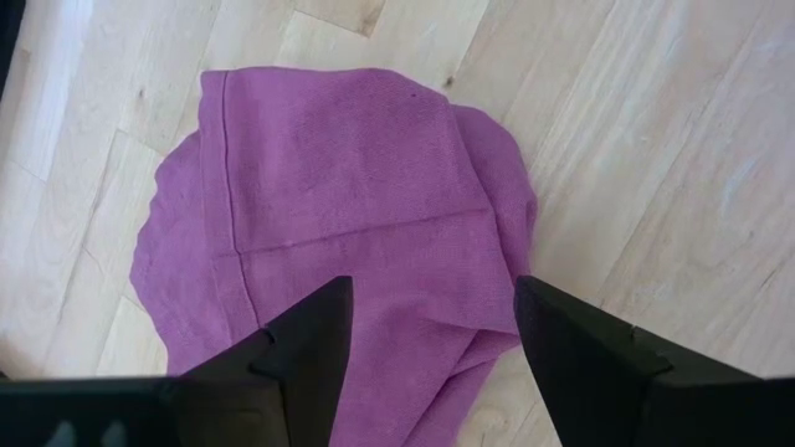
(1) How would the gripper need to translate, in its own coordinates, for its tips to touch the purple cloth at x=348, y=211? (in metres) A rough figure will do.
Solution: Left: 0.03 m / up: 0.00 m / forward: 0.06 m
